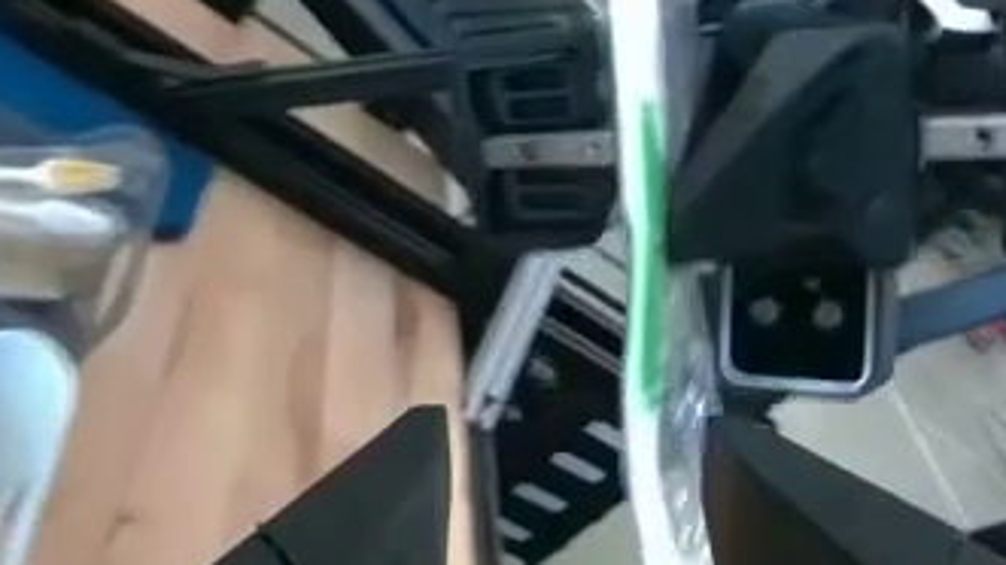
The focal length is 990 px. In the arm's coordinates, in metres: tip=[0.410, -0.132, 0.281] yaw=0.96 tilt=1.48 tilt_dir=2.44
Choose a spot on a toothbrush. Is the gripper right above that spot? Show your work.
Toothbrush: at (639, 180)
Where the gripper would land: below the image
Offset right in the image ≈ 0.015 m
Offset up in the image ≈ 0.085 m
Image right, in the arm's axes = (cos(yaw), sin(yaw)) = (cos(0.96), sin(0.96)) = (0.574, 0.819)
Image up, in the arm's axes = (-sin(yaw), cos(yaw)) = (-0.819, 0.574)
Move = offset right * image right + offset up * image up = 0.015 * (0.574, 0.819) + 0.085 * (-0.819, 0.574) = (-0.061, 0.061) m
New position = tip + move = (0.410, -0.132) + (-0.061, 0.061) = (0.349, -0.071) m
Distance to move = sqrt((-0.061)^2 + 0.061^2) = 0.086 m
Lined up (within 0.02 m)? 0.086 >= 0.02, so no
